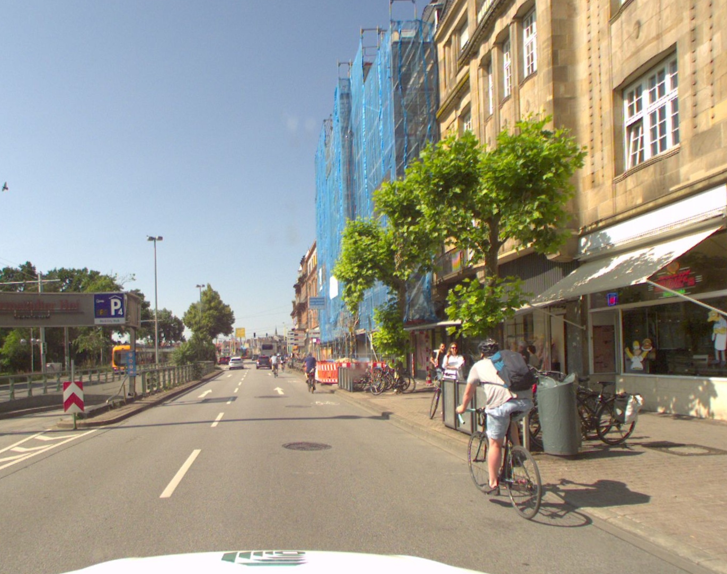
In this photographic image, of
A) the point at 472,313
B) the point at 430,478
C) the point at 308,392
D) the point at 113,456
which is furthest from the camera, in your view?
the point at 308,392

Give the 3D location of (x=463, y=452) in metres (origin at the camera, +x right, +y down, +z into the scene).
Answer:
(1.49, 2.61, 8.34)

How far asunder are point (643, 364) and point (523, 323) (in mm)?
5784

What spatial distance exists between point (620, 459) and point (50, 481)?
7486mm

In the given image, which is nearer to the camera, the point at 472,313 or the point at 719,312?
the point at 719,312

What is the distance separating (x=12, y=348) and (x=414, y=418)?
177 ft

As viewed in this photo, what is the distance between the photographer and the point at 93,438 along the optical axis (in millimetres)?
9501

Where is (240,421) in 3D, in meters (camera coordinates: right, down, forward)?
(-2.94, 3.13, 11.52)

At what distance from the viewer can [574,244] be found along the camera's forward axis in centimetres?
1455

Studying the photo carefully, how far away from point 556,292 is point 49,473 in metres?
11.5

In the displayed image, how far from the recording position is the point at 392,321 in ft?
63.6

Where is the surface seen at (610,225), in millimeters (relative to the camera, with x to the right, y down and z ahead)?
(5385, -1268, 13544)

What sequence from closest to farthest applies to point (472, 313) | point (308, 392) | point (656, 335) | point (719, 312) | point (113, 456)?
point (113, 456), point (719, 312), point (472, 313), point (656, 335), point (308, 392)

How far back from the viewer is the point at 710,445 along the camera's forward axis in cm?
812

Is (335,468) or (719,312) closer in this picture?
(335,468)

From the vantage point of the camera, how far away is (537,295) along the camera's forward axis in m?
14.0

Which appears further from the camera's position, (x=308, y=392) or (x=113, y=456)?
(x=308, y=392)

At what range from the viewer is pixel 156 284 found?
44448mm

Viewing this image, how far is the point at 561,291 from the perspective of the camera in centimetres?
1324

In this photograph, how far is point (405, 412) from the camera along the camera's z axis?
12824 millimetres

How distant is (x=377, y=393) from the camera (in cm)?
1890

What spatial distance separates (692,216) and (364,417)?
7.56 meters

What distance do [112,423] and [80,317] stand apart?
252 inches
